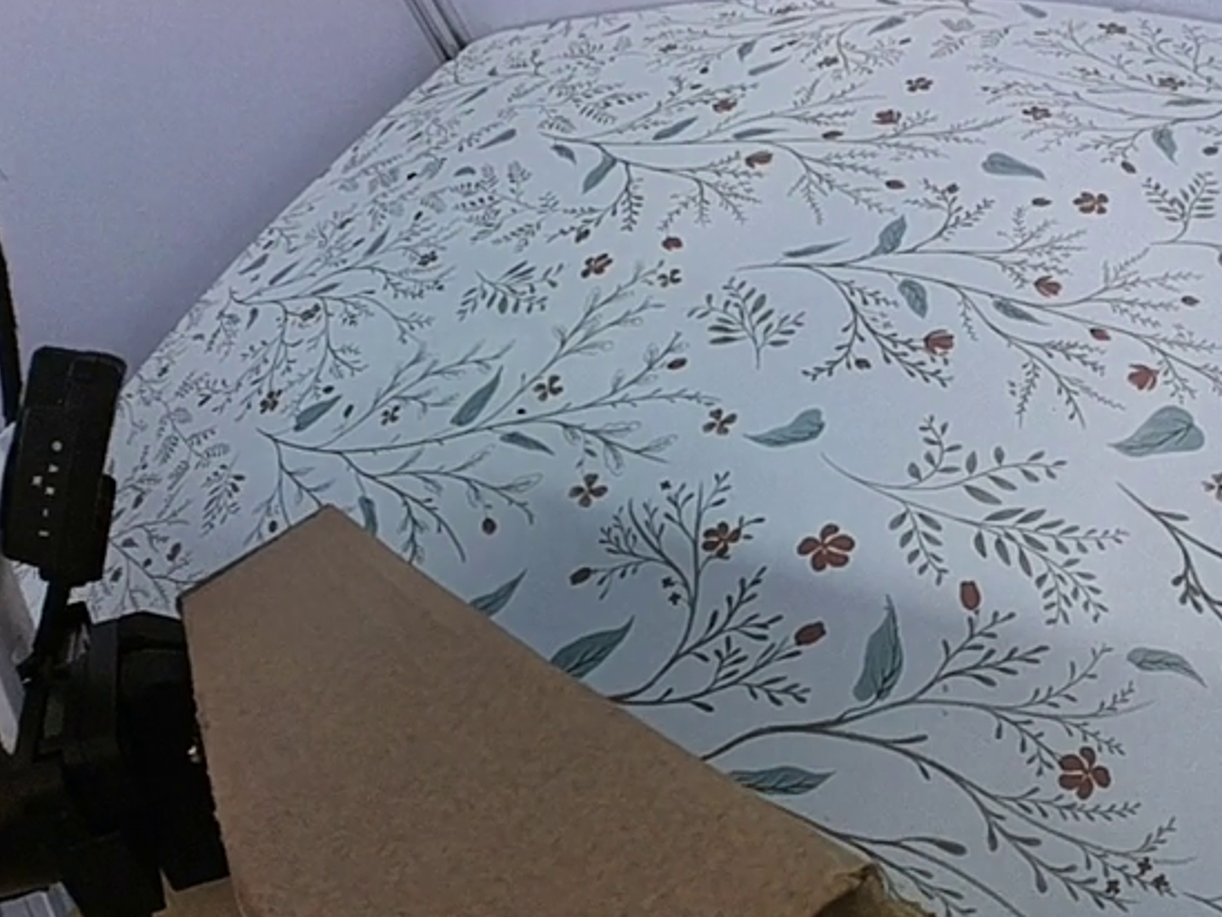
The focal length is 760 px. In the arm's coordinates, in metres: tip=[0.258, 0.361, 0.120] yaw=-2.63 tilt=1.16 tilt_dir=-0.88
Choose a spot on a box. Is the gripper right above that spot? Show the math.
Box: pixel (562, 889)
Going straight down, the gripper lands at: (773, 915)
Error right in the picture ≈ 0.003 m
Error up in the picture ≈ -0.007 m (measured in the arm's xy plane; from this camera angle, the point appears above the landing spot)
Picture right, in the arm's axes = (cos(yaw), sin(yaw)) = (cos(-2.63), sin(-2.63)) = (-0.872, -0.490)
Picture up, in the arm's axes = (-sin(yaw), cos(yaw)) = (0.490, -0.872)
Move = error right × picture right + error up × picture up = 0.003 × (-0.872, -0.490) + (-0.007) × (0.490, -0.872) = (-0.006, 0.005) m
Goal = tip + move = (0.258, 0.361) + (-0.006, 0.005) = (0.252, 0.366) m
Distance to move = √((-0.006)² + 0.005²) = 0.008 m
Lined up (within 0.02 m)? 0.008 < 0.02, so yes
